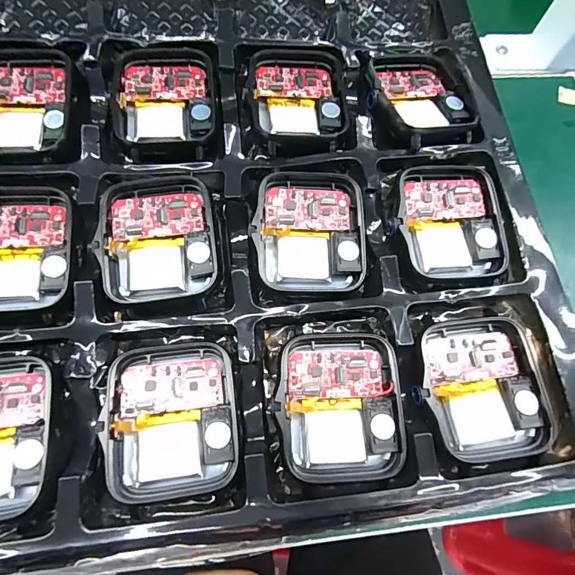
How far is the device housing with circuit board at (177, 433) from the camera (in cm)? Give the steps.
Edges: (168, 346), (168, 499)
Actual size ≈ 4.6 cm
Apparent size = 499 - 346 = 153 px
Focal length ≈ 390 px
Distance = focal length × actual size / apparent size = 390 × 4.6 / 153 = 11.7 cm
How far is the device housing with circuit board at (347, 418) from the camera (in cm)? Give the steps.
Edges: (339, 335), (339, 482)
Actual size ≈ 4.5 cm
Apparent size = 482 - 335 = 147 px
Distance = focal length × actual size / apparent size = 390 × 4.5 / 147 = 11.9 cm
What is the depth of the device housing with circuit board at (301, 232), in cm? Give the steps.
Edges: (308, 173), (308, 292)
Actual size ≈ 4.1 cm
Apparent size = 292 - 173 = 119 px
Distance = focal length × actual size / apparent size = 390 × 4.1 / 119 = 13.4 cm
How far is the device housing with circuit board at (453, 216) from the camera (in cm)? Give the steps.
Edges: (453, 168), (453, 279)
Actual size ≈ 4.0 cm
Apparent size = 279 - 168 = 111 px
Distance = focal length × actual size / apparent size = 390 × 4.0 / 111 = 14.1 cm
